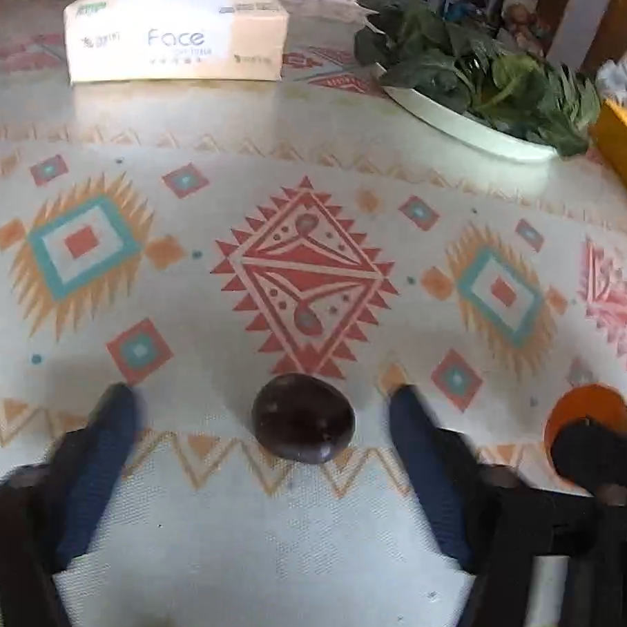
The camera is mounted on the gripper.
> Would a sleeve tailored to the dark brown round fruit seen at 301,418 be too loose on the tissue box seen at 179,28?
No.
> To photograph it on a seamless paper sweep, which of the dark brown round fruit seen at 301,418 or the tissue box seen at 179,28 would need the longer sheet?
The tissue box.
